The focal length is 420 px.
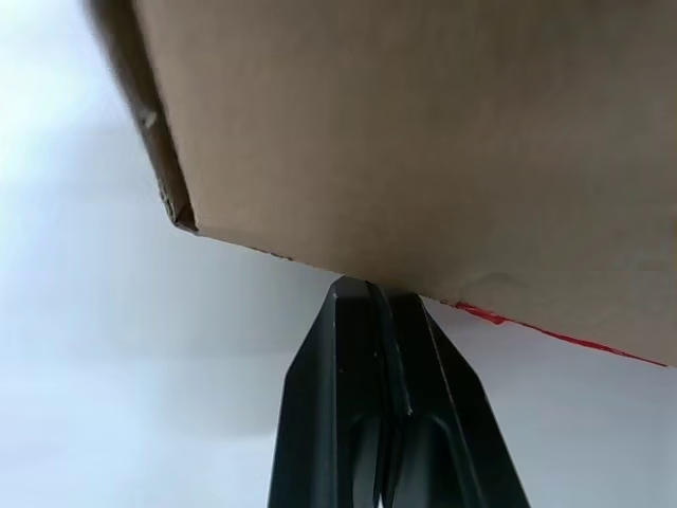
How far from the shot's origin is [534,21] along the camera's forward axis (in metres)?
0.043

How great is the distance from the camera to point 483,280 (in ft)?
0.219

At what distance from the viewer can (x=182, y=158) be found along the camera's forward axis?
6.1 cm

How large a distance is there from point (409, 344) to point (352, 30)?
0.147 feet

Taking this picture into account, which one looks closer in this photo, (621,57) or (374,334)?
(621,57)

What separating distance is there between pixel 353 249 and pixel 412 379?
2.2cm

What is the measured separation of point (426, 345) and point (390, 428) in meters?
0.014

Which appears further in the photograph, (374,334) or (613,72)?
(374,334)

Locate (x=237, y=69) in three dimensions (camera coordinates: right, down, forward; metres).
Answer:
(-0.014, -0.026, 0.058)

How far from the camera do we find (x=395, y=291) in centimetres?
7.4

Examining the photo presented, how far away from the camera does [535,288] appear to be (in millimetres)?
65

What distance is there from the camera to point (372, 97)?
0.056 metres

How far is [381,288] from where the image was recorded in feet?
0.247

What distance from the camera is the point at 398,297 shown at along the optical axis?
7.3 centimetres

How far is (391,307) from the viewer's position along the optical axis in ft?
0.230

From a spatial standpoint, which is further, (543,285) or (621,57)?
(543,285)

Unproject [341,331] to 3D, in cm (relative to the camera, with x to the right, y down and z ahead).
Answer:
(0.0, 1.2, 6.6)

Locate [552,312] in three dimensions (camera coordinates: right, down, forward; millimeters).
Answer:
(35, 10, 68)

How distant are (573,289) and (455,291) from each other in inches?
0.70

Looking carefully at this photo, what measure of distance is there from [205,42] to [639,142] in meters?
0.057
